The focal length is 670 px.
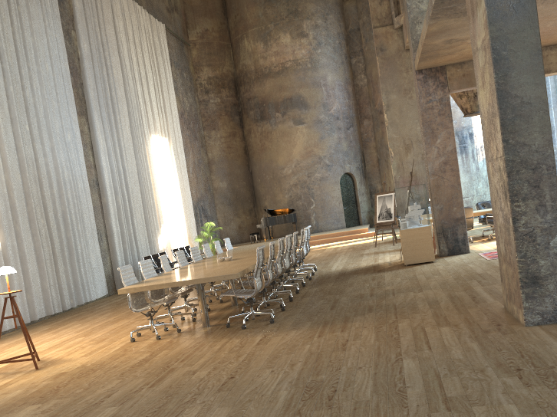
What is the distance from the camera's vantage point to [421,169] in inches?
821

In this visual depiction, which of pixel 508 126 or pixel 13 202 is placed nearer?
pixel 508 126

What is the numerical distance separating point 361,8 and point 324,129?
5.40 meters

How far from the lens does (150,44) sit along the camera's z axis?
22.9 meters

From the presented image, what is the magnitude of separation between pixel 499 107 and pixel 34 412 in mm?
5075

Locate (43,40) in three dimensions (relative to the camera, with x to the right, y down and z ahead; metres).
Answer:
(-5.17, -3.69, 15.18)

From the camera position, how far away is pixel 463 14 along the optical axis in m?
10.0

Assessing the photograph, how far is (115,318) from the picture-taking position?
1186 centimetres

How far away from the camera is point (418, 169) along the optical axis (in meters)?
20.9

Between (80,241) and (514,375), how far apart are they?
39.7 feet

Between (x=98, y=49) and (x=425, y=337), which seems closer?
(x=425, y=337)

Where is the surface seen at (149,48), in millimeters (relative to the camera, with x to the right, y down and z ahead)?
(-4230, -5234, 22695)

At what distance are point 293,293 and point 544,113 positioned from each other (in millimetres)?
6223

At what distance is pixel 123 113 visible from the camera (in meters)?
19.2

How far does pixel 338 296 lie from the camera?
10.4 m

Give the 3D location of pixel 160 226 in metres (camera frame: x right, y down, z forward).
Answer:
(-3.62, 0.56, 20.74)

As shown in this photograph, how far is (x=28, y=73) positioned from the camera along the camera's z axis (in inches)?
563

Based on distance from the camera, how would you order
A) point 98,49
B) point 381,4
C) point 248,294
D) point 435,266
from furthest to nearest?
point 381,4, point 98,49, point 435,266, point 248,294

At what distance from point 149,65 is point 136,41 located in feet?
3.35

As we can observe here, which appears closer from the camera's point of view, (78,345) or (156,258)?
(78,345)

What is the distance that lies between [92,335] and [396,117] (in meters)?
13.4

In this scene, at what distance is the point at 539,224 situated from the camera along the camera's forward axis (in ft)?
20.8

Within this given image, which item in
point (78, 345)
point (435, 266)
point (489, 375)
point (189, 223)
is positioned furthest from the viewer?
point (189, 223)
